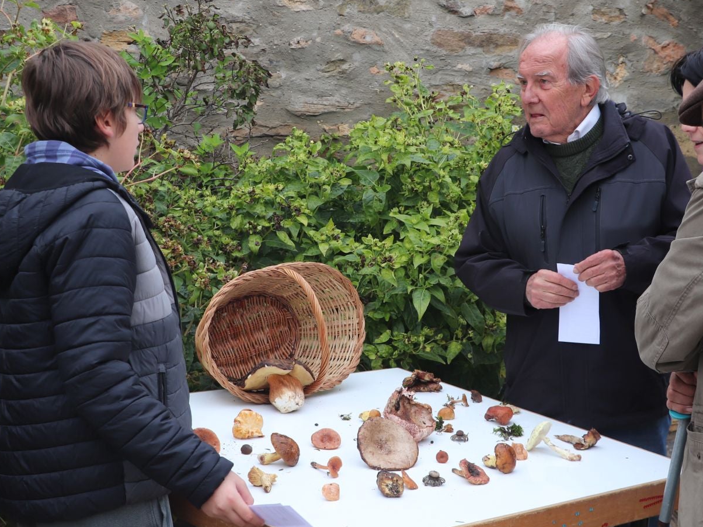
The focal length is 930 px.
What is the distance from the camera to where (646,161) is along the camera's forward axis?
8.43 ft

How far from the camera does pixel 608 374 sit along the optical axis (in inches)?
99.6

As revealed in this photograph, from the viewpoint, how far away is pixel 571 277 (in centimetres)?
247

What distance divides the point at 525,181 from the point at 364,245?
677 mm

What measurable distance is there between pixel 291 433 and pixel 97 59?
1004mm

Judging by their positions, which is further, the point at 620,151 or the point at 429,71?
the point at 429,71

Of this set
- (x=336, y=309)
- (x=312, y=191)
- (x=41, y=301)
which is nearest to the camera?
(x=41, y=301)

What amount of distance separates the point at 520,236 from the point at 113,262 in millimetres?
1333

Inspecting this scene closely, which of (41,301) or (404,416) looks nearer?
(41,301)

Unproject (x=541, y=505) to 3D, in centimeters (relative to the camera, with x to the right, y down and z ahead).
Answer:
(38, 49, 186)

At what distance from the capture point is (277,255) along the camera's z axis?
3271 millimetres

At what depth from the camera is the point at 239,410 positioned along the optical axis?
248 centimetres

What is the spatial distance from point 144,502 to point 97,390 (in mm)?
276

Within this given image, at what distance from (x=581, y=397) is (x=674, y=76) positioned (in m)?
0.93

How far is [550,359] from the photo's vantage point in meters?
2.58

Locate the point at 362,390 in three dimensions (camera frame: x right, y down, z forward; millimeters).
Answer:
(34, 365, 2685)

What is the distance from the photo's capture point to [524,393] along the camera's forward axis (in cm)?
264

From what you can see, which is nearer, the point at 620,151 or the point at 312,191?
the point at 620,151

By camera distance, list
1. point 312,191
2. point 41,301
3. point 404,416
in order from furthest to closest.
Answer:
point 312,191 > point 404,416 > point 41,301

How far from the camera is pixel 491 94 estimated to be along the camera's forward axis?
4.24 metres

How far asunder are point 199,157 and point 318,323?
1351 millimetres

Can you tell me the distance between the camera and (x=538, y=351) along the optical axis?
2.60m

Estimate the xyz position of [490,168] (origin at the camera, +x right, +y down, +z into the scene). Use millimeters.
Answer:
(424, -290, 2808)
